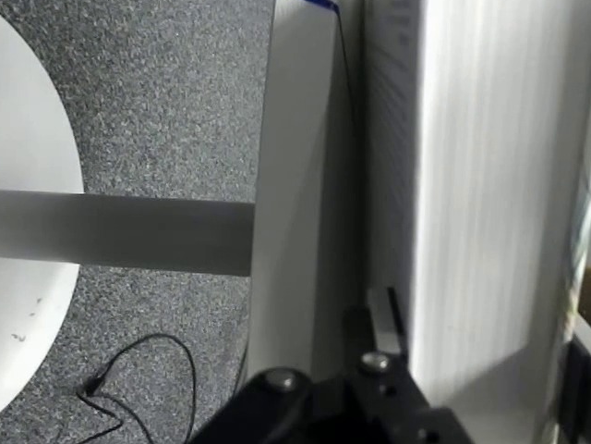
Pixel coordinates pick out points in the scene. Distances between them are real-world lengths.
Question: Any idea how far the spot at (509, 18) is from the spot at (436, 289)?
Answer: 2.2 inches.

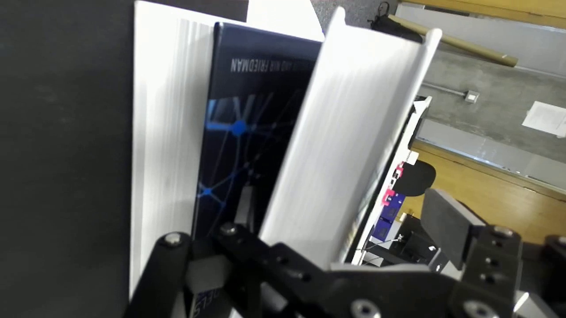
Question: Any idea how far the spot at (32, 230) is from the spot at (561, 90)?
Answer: 128.3 inches.

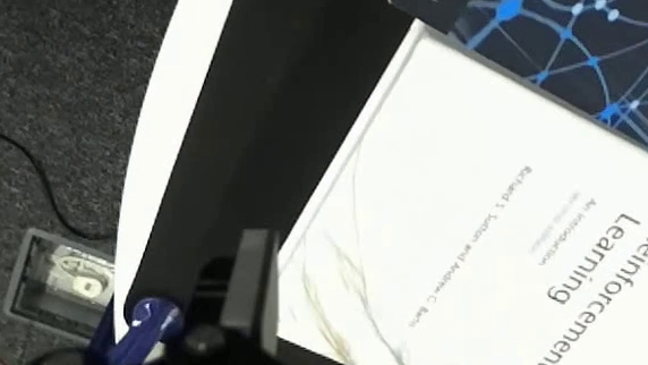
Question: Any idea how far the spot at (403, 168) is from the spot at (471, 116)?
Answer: 1.6 inches.

